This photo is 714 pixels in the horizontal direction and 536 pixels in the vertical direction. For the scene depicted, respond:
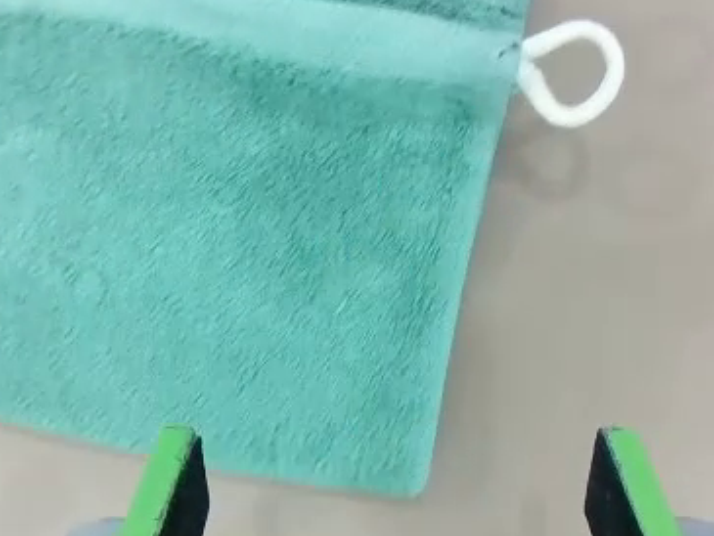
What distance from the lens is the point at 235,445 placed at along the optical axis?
9.14 inches

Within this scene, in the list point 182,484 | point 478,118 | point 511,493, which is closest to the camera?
point 182,484

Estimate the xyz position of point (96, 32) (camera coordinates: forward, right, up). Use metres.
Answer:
(0.207, -0.083, 0.074)

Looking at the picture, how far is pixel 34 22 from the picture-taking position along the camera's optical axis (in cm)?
20.6

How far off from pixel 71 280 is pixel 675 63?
21.2 cm

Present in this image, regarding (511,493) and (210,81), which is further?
(511,493)

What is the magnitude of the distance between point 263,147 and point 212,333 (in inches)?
2.43

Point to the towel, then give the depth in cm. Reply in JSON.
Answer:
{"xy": [122, 178], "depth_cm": 21.7}

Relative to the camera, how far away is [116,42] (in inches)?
8.17

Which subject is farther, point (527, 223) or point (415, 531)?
point (415, 531)

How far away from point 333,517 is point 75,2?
7.68 inches

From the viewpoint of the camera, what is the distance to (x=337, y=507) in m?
0.240

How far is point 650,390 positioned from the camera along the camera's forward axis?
230 millimetres

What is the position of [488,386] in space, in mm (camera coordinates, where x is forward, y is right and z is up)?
(230, 43, -39)

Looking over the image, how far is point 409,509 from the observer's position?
24.0 cm

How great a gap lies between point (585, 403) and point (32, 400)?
0.193 m

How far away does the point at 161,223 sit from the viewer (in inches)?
8.64

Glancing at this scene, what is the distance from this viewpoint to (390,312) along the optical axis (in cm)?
22.3
